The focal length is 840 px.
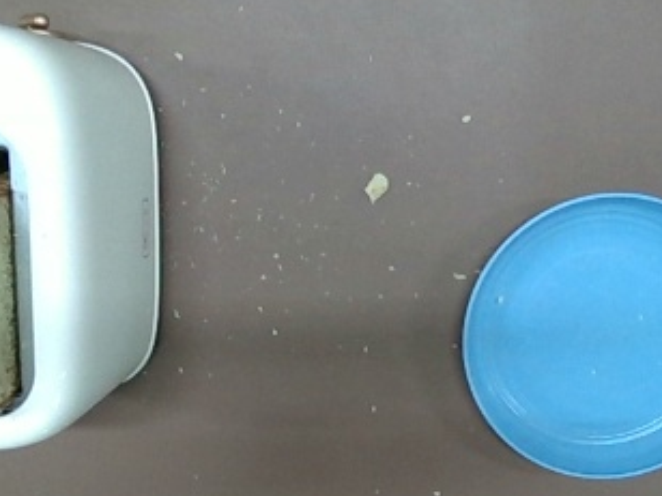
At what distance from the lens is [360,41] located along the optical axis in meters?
0.556

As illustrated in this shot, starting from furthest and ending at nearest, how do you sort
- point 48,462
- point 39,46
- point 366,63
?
point 48,462 > point 366,63 > point 39,46

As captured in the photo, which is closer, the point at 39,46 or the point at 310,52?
the point at 39,46

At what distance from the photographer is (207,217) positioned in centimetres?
57.7

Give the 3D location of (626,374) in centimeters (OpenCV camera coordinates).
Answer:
(20.7, 8.9, 56.9)

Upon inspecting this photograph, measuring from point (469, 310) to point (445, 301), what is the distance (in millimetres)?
25

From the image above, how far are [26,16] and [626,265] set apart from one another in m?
0.433

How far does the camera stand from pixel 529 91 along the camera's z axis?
554 millimetres

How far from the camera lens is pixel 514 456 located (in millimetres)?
586

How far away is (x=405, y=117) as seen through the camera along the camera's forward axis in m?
0.560

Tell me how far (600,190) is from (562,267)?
0.191 feet

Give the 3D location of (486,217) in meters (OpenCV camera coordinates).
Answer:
(0.107, -0.020, 0.566)

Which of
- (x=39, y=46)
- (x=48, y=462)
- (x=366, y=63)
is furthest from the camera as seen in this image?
(x=48, y=462)

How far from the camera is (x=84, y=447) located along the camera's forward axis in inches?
23.80

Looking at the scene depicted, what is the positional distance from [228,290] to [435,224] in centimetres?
15.0

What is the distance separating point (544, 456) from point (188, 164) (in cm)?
31.8

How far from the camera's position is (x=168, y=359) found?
59.2cm

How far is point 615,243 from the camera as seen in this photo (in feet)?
1.827

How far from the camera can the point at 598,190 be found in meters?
0.559

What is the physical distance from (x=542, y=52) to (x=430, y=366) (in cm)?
22.5

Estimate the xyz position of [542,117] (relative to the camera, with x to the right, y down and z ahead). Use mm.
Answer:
(141, -87, 555)
